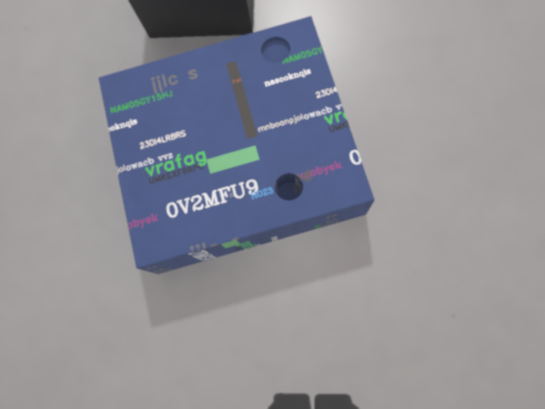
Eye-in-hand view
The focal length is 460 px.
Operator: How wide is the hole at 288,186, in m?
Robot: 0.015
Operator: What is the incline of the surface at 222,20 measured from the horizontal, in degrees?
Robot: 90
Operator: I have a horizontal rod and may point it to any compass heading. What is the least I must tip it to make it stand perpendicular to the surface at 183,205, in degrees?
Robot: 90
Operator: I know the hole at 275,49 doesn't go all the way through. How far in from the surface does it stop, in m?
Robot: 0.004
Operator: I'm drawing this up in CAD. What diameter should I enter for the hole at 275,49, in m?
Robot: 0.016
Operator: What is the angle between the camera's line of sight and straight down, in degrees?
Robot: 14
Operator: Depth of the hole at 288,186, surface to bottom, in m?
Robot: 0.017
